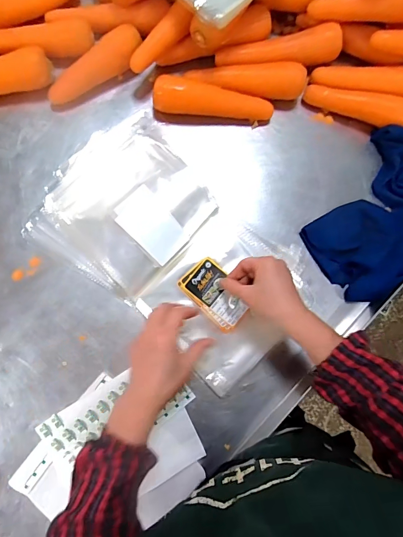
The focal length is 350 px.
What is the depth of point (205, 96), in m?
0.53
